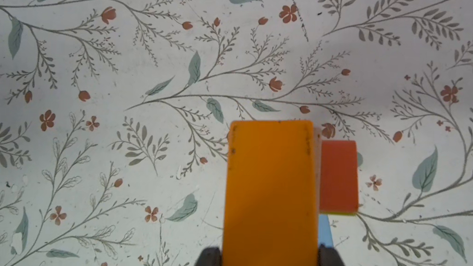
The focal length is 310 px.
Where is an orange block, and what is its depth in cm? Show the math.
Pixel: (271, 202)
Edge pixels: (223, 229), (317, 229)
Size in pixels = 317 − 223 = 94 px
Real size ≈ 2.8 cm
Distance = focal length × real size ÷ size in pixels = 310 × 2.8 ÷ 94 = 9.2 cm
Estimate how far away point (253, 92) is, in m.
0.259
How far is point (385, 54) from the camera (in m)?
0.251
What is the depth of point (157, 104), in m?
0.268
